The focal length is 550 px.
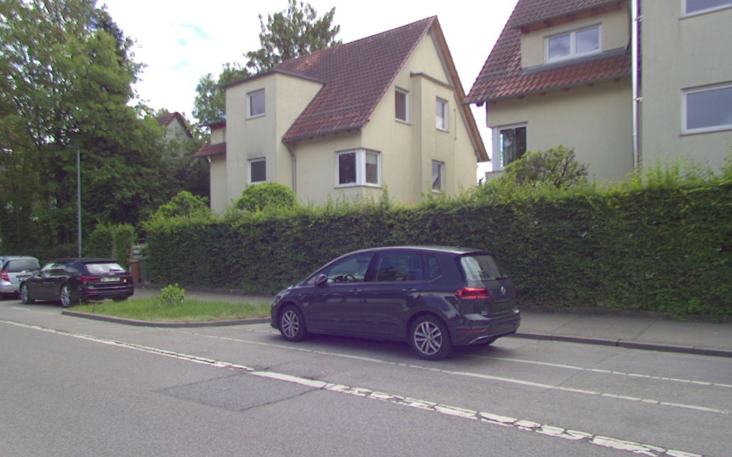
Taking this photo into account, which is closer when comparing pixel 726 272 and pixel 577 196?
pixel 726 272

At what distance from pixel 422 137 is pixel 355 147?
3.95m

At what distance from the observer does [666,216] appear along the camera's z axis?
1049 centimetres

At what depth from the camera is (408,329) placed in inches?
307

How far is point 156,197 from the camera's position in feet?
87.0

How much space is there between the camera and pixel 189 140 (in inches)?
1160

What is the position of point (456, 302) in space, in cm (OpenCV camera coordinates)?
(118, 95, 732)

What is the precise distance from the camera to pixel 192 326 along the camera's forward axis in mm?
11211

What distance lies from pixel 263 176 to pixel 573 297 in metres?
14.8

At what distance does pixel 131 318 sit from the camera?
1224 cm

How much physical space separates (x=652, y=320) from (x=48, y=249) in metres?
27.9

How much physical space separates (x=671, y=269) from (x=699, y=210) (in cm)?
111

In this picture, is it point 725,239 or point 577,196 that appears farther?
point 577,196

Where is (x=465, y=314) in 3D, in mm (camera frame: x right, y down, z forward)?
(1317, 1118, 7387)

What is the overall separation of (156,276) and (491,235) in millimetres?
13677

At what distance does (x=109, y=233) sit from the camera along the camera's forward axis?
2303 cm

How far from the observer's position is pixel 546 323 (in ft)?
33.8

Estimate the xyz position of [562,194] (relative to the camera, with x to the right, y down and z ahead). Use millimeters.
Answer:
(4088, -700, 11897)

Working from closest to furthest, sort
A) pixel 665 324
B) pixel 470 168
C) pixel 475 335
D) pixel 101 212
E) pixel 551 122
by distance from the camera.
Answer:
pixel 475 335 → pixel 665 324 → pixel 551 122 → pixel 101 212 → pixel 470 168

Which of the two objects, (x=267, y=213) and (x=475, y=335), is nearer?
(x=475, y=335)

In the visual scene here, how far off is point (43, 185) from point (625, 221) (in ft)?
90.5

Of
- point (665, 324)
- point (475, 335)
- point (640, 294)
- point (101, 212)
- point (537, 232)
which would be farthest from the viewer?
point (101, 212)

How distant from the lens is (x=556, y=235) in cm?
1164
